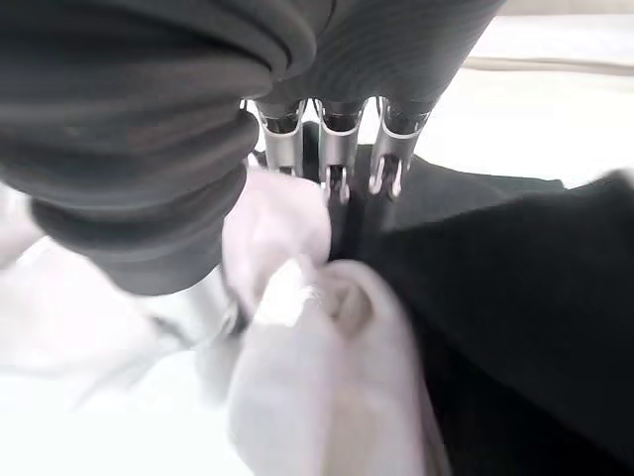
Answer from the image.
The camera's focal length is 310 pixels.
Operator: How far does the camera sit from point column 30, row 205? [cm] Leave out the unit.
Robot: 6.7
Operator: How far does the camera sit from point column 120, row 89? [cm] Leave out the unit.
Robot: 4.4
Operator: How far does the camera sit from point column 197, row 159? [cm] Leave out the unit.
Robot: 6.1
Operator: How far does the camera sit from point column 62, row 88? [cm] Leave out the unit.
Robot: 4.2
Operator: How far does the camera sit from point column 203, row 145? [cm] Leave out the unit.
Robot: 6.2
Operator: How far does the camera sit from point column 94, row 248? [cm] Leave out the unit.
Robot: 6.6
